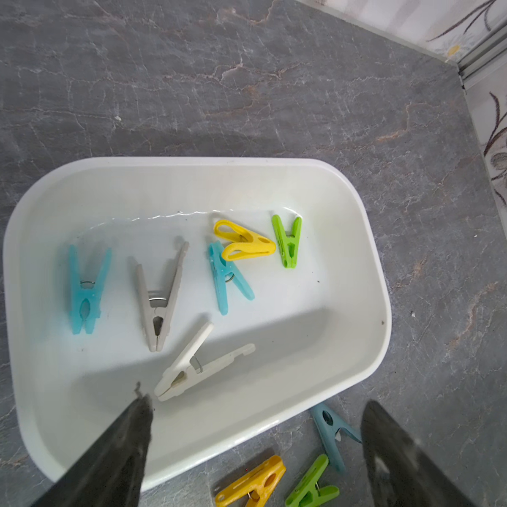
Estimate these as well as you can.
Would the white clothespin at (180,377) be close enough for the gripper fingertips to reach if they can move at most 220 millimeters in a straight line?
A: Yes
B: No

A

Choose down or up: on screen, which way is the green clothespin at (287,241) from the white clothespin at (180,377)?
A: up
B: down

A

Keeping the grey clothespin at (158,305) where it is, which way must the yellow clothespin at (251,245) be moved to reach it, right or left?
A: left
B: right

A

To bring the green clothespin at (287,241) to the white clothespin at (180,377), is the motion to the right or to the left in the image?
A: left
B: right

A

